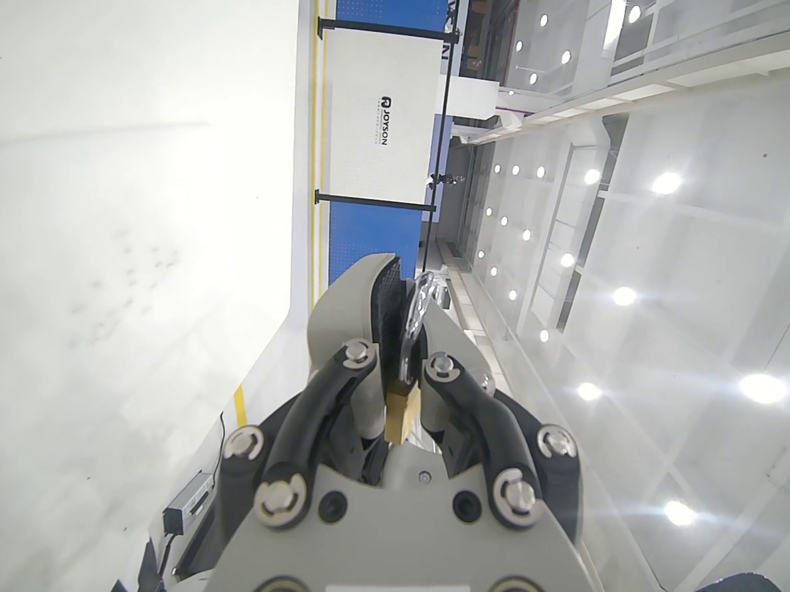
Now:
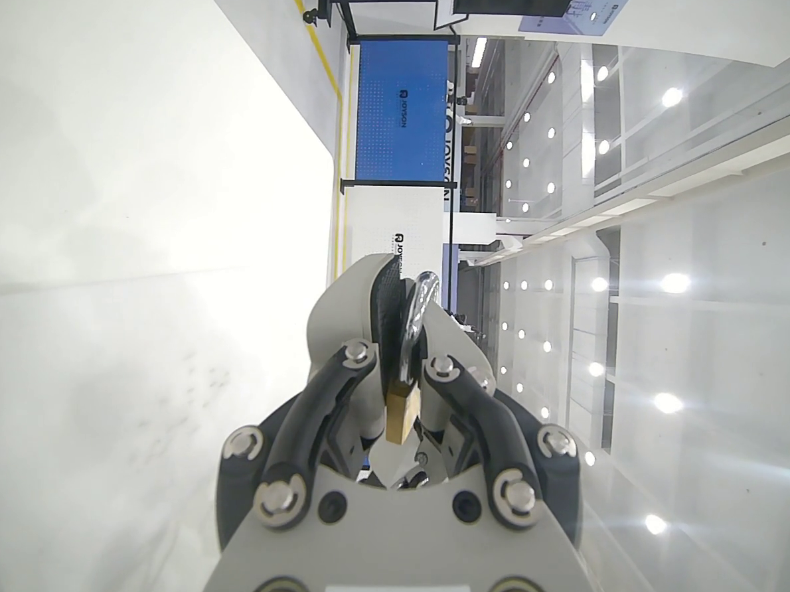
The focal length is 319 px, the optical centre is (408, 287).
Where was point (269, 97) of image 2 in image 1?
out of view
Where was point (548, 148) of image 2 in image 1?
[572, 4]
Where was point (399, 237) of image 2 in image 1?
[386, 101]
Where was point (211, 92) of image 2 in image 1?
out of view
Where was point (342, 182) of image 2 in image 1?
[320, 23]
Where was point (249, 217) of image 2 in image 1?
[176, 58]
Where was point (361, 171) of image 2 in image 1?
[344, 9]
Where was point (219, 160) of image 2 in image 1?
out of view
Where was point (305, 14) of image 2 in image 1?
out of view
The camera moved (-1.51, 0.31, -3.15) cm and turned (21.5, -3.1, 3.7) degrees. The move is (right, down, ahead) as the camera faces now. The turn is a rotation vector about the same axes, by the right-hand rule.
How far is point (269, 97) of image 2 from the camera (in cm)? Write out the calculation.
Match in image 1: out of view, so can't triangulate
Estimated depth: about 37.6 cm
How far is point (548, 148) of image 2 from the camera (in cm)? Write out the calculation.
Match in image 1: (572, 4)
Lens distortion: too large to triangulate
Estimated depth: about 724.8 cm
